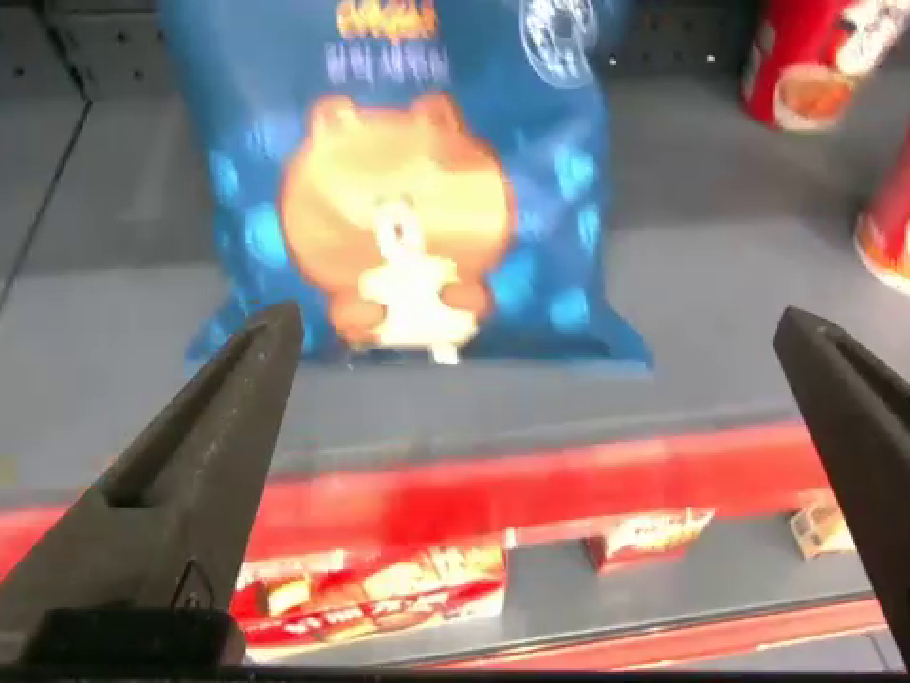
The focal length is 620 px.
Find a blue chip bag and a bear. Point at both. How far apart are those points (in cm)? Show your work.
Blue chip bag: at (399, 116), depth ~ 22.4 cm
Bear: at (399, 196), depth ~ 23.2 cm
Offset across the image ~ 2.7 cm
Depth offset = 23.2 - 22.4 = 0.8 cm
Distance = sqrt(offset across the image**2 + depth offset**2) = sqrt(2.7**2 + 0.8**2) = 2.8 cm
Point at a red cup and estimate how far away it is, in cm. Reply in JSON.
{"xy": [825, 38], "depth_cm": 36.6}
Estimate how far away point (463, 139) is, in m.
0.228
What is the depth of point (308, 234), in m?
0.234
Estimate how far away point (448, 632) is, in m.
0.607
